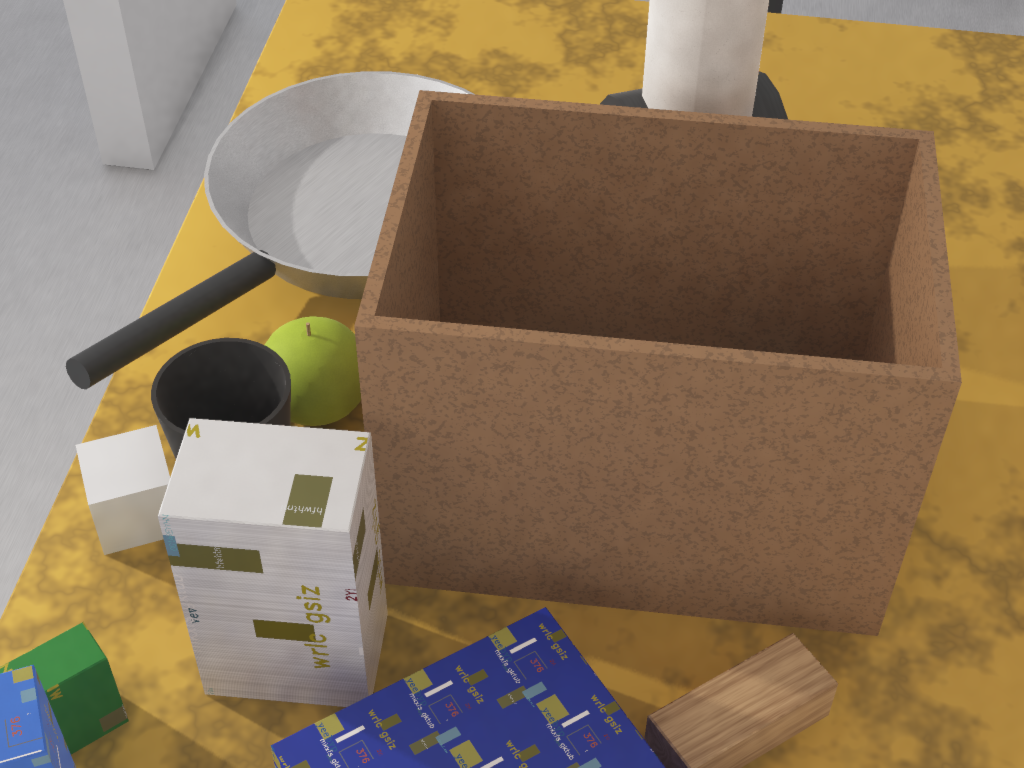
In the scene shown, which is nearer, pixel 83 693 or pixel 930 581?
pixel 83 693

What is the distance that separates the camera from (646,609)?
90.1cm

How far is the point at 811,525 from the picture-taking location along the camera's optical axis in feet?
2.706

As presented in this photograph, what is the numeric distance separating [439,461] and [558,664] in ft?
0.417

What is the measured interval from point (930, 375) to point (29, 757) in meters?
0.449

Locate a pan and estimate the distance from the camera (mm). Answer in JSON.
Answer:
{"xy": [289, 201], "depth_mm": 1153}

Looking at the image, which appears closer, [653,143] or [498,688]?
[498,688]

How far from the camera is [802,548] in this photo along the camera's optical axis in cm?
84.0

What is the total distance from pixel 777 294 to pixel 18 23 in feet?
7.201

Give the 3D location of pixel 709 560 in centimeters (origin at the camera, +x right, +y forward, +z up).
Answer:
(11.3, 85.9, -10.1)

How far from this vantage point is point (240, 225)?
1.116m

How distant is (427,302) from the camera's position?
0.947m

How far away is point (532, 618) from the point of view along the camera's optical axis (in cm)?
82.8

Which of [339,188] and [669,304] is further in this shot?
[339,188]

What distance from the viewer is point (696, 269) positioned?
37.59 inches

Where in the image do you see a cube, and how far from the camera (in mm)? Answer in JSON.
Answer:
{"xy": [125, 487], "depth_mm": 901}

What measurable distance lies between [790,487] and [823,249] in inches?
7.58

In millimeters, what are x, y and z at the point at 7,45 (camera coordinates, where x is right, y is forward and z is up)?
(-914, 2726, 613)

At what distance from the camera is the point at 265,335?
1.059 m
